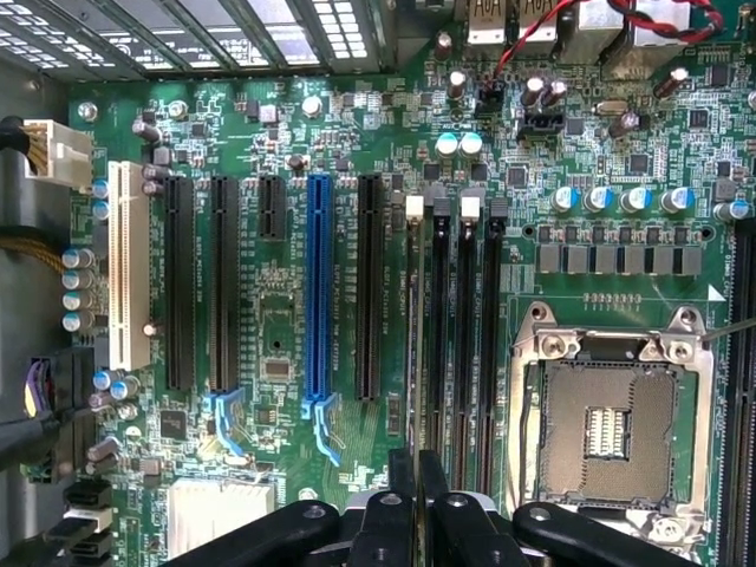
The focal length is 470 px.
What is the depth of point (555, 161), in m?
0.183
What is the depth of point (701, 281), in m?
0.179
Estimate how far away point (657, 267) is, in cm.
17.5
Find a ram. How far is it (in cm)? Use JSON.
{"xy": [414, 354], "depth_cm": 19.1}
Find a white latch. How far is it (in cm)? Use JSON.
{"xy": [414, 208], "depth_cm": 17.6}
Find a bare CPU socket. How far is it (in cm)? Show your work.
Pixel: (607, 414)
Opposite edges: (603, 504), (611, 363)
Size in pixels = sqrt((611 - 603)^2 + (504 - 363)^2) = 141 px
True size ≈ 5.7 cm
Distance from the camera = focal length * true size / size in pixels = 470 * 5.7 / 141 = 19.0 cm
